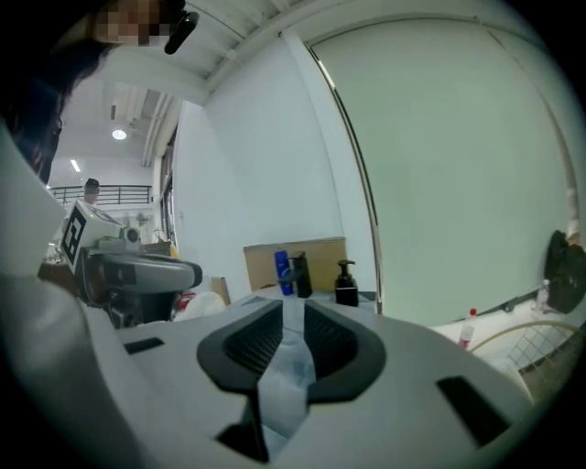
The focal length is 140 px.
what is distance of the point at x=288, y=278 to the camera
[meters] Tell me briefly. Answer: About 0.415 metres.
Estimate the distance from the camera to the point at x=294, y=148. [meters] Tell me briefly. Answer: Maybe 0.594 metres.
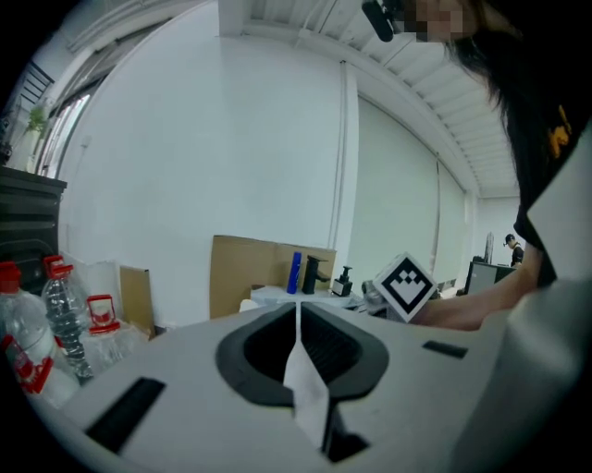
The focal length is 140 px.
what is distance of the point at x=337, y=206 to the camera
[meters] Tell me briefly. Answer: About 0.742 metres.
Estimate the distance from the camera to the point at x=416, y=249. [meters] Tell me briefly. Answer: Maybe 1.316 metres.
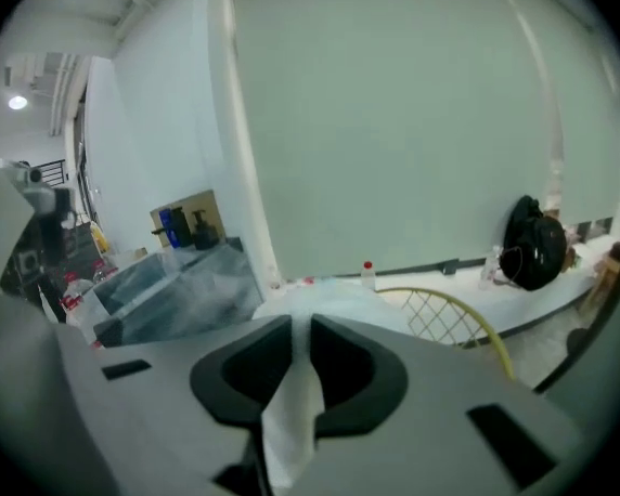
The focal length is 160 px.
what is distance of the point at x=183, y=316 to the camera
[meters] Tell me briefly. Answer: About 0.354 metres.
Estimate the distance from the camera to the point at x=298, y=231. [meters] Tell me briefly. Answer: Maybe 0.751 metres.
